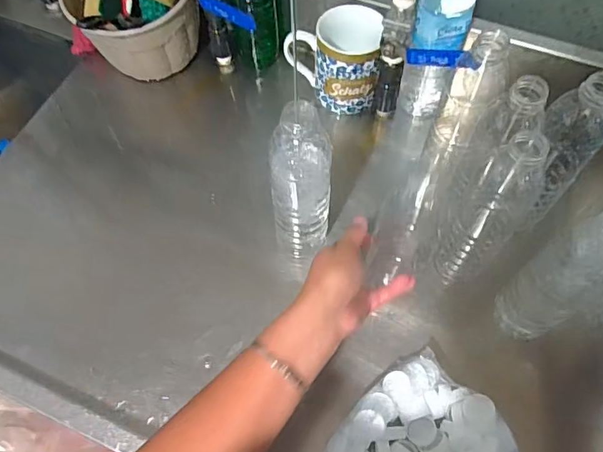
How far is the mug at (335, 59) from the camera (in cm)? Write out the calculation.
Edge pixels: (338, 5), (338, 115)
True size ≈ 14.2 cm
Size in pixels = 115 - 5 = 110 px
Focal length ≈ 460 px
Distance from the camera = focal length * true size / size in pixels = 460 * 14.2 / 110 = 59.4 cm
